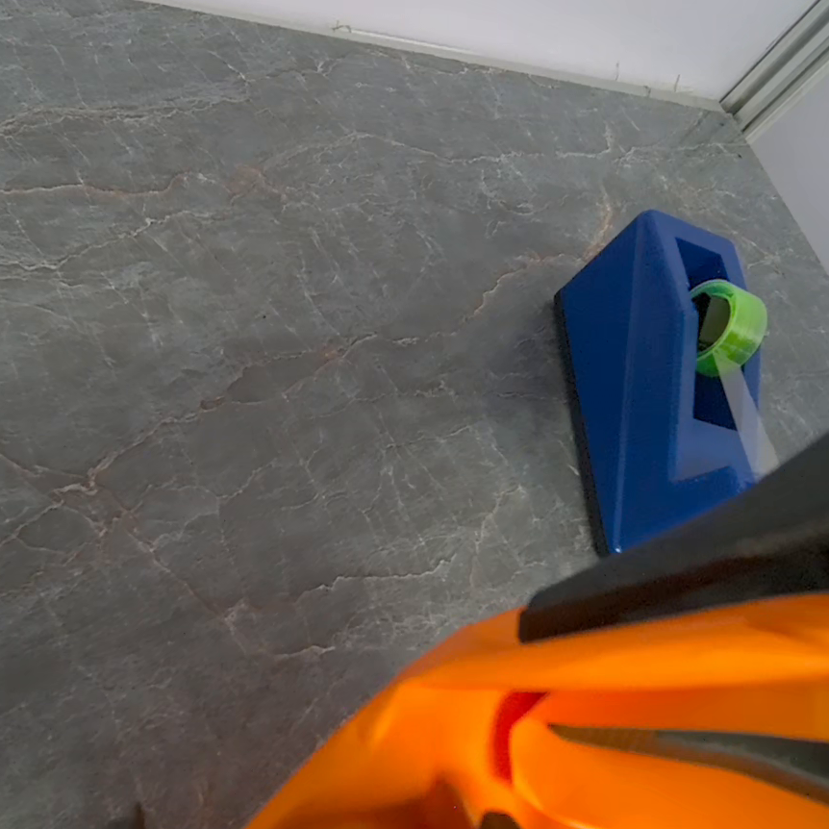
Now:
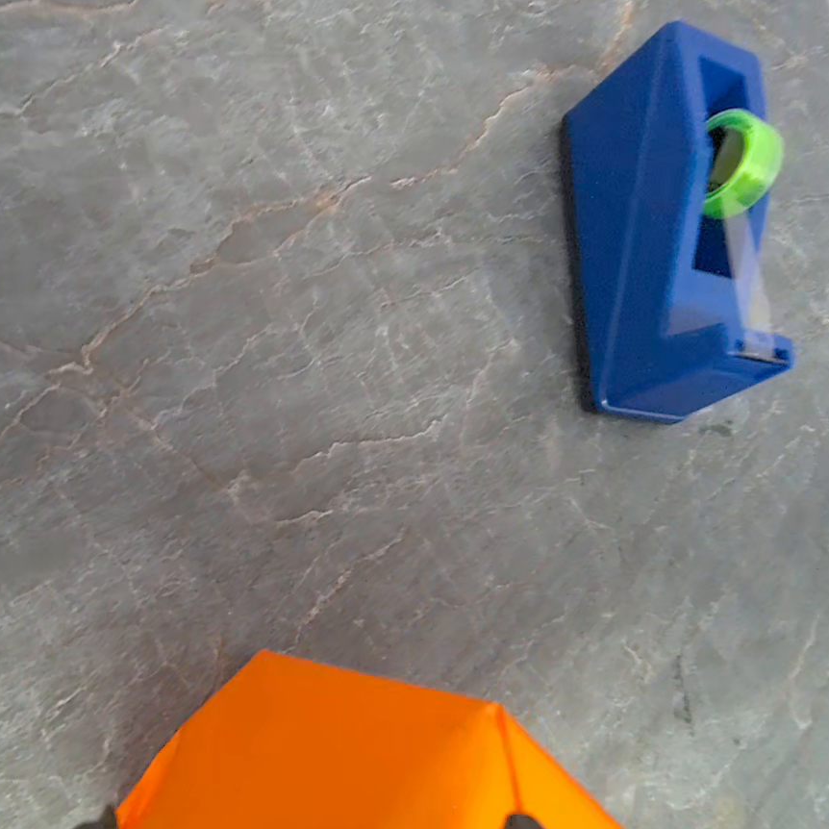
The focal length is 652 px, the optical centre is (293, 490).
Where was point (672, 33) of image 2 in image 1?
[648, 219]
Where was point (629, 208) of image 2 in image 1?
[625, 366]
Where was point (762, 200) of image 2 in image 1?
[753, 360]
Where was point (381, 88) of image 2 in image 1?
[385, 264]
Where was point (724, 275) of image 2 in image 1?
[727, 426]
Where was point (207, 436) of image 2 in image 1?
[206, 562]
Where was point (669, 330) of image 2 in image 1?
[678, 474]
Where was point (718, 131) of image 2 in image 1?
[703, 297]
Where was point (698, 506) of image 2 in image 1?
hidden
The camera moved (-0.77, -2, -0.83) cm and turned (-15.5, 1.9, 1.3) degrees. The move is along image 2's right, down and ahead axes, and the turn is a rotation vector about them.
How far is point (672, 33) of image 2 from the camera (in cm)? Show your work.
In image 1: (648, 219)
Lens distortion: small, but non-square pixels can throw off triangulation
Estimated depth ≈ 28.1 cm
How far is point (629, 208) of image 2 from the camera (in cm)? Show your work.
In image 1: (625, 366)
Lens distortion: small, but non-square pixels can throw off triangulation
Estimated depth ≈ 29.6 cm
